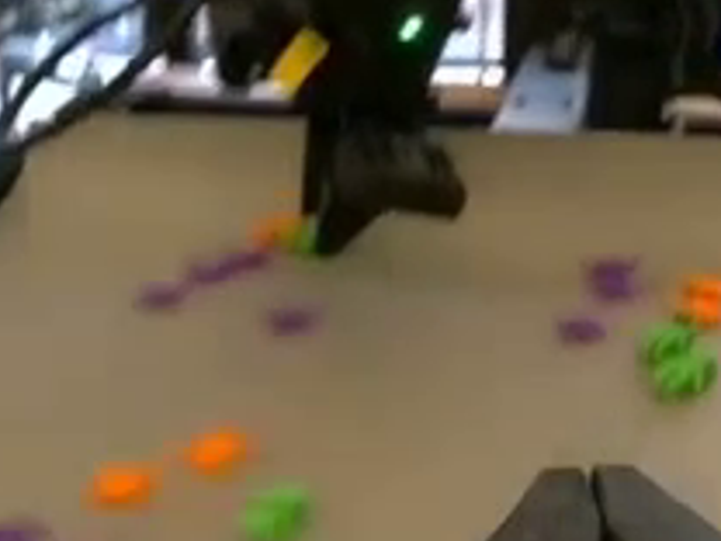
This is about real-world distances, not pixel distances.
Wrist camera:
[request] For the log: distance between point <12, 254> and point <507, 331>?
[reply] 276 mm
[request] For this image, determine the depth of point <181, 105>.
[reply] 749 mm
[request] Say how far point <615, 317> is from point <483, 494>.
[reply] 146 mm
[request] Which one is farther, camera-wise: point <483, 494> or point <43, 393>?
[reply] Point <43, 393>
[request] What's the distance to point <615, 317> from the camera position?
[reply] 529 mm
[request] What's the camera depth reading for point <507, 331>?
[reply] 523 mm
